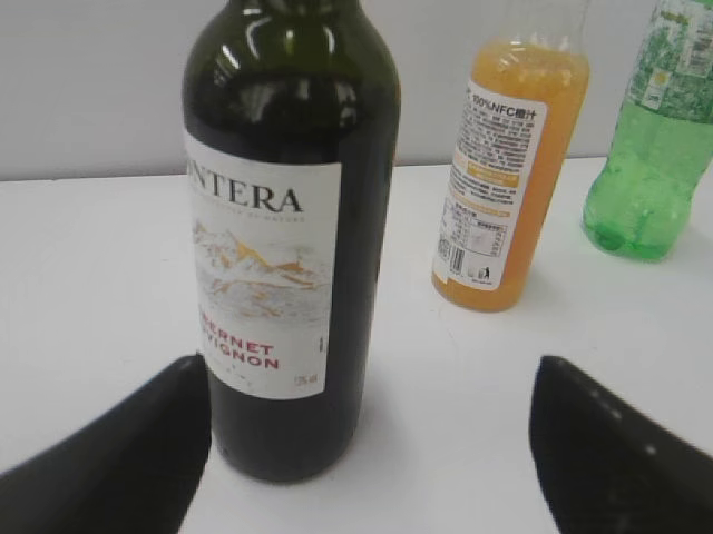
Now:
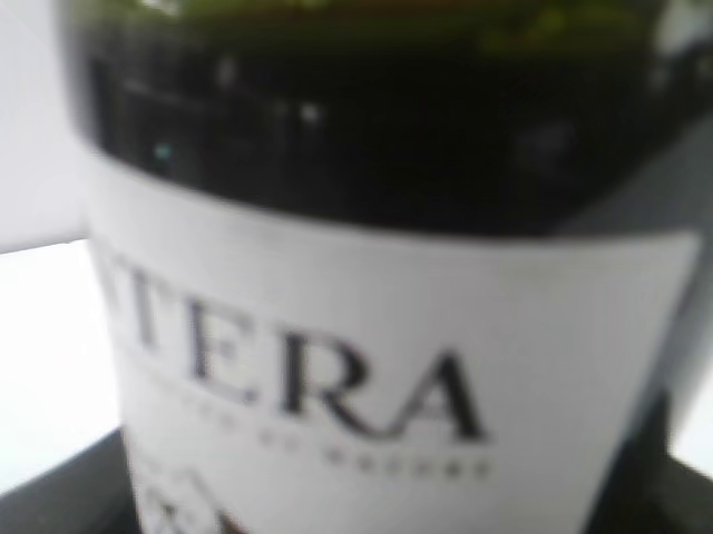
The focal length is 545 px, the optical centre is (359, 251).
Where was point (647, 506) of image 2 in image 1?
on the gripper
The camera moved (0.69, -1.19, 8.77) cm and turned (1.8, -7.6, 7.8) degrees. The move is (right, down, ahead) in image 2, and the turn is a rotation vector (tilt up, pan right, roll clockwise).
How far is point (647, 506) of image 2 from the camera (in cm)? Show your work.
Match in image 1: it moves with the camera, so can't triangulate
Depth by eye ≈ 6.8 cm
